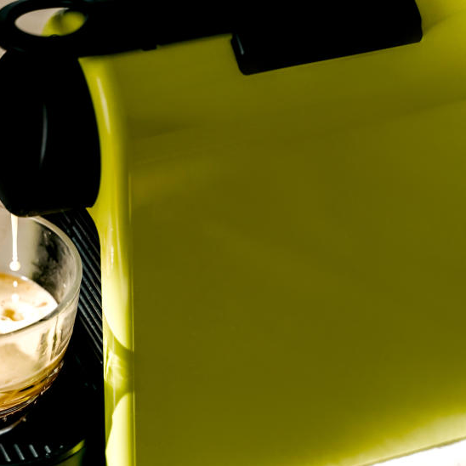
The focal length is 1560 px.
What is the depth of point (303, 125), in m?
0.506
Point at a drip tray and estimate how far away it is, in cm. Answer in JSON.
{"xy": [7, 460], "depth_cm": 54.6}
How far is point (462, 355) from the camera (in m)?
0.575
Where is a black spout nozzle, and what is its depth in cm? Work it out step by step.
Location: (39, 134)
Opposite edges: (29, 54), (49, 213)
Size in pixels = √((49 − 29)² + (213 − 54)²) = 160 px
Actual size ≈ 5.1 cm
Distance from the camera = focal length × actual size ÷ size in pixels = 1560 × 5.1 ÷ 160 = 49.7 cm
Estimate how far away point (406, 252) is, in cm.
54.3
